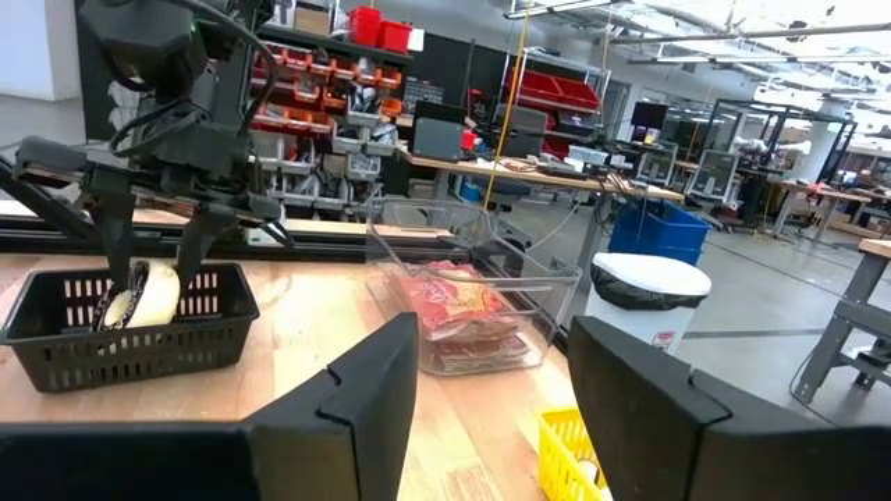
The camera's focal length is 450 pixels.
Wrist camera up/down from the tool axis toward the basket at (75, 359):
down
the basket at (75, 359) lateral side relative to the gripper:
left
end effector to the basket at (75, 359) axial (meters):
0.163
